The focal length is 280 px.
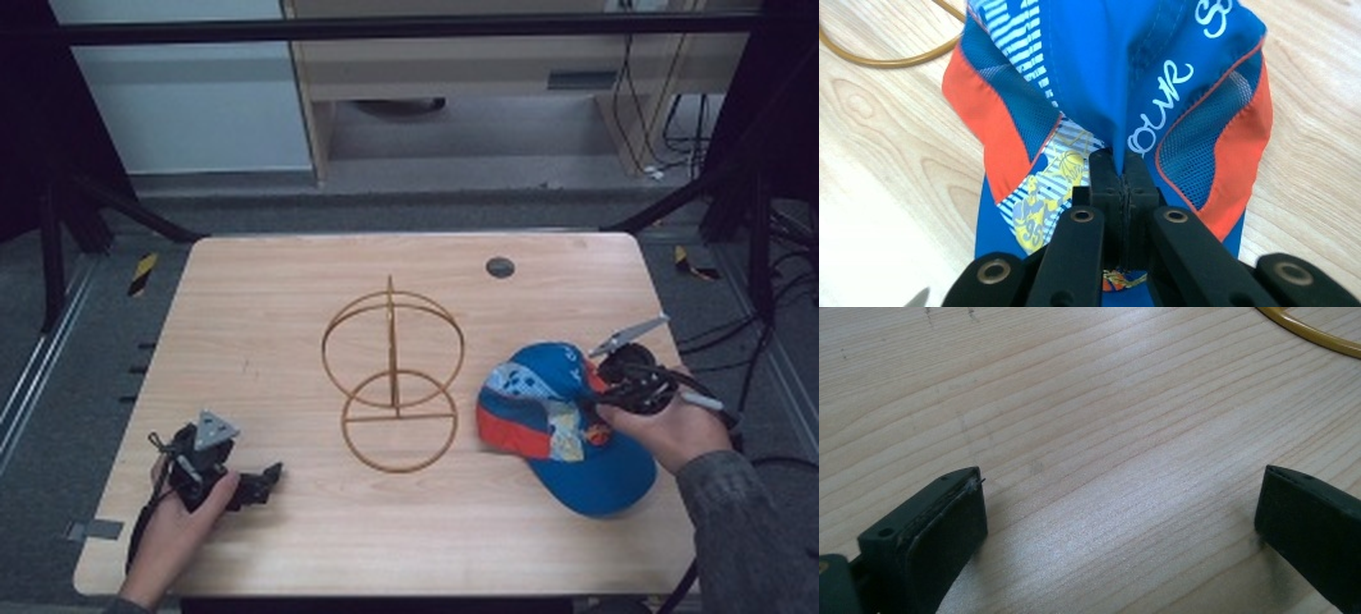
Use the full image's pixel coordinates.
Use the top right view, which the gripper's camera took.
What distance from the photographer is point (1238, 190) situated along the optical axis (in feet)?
0.505

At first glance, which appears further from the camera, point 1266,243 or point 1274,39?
point 1274,39

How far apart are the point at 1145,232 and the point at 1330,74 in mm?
198

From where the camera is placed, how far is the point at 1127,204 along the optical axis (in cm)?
8.2

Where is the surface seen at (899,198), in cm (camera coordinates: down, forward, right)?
(3.0, 18.4, -12.6)

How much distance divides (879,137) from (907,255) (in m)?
0.085

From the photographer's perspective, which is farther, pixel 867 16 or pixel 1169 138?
pixel 867 16

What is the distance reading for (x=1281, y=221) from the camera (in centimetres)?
16.9

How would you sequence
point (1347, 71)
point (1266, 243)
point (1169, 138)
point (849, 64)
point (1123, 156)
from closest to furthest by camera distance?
1. point (1123, 156)
2. point (1169, 138)
3. point (1266, 243)
4. point (1347, 71)
5. point (849, 64)

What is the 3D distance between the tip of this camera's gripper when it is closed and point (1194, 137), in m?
0.057

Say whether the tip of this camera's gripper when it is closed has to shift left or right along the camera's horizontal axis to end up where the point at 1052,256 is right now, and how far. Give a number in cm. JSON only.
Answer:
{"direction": "left", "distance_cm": 1.6}

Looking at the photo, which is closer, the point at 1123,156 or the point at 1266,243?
the point at 1123,156

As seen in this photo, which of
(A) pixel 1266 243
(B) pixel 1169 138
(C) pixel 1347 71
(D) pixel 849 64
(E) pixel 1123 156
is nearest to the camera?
(E) pixel 1123 156

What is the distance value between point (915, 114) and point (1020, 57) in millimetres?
127

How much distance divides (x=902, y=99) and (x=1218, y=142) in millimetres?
213

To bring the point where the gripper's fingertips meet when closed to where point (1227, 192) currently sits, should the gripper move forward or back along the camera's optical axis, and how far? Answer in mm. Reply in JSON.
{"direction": "forward", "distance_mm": 38}

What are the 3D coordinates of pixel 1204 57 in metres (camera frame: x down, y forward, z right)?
(-0.040, 0.116, 0.048)

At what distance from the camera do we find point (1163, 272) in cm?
6.7

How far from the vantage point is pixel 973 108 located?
0.573 feet

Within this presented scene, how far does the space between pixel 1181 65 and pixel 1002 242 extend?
137 millimetres

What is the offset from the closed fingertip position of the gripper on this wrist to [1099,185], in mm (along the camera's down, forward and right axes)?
(4, -27, -6)

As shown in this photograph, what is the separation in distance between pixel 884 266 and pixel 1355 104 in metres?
0.322

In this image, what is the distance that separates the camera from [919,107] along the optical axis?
0.197 m

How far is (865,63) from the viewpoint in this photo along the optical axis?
0.666 ft

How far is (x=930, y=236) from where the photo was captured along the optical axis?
177 millimetres

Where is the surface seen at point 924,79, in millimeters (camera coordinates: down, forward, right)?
(-54, 202, -121)

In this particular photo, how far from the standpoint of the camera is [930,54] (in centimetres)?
20.3
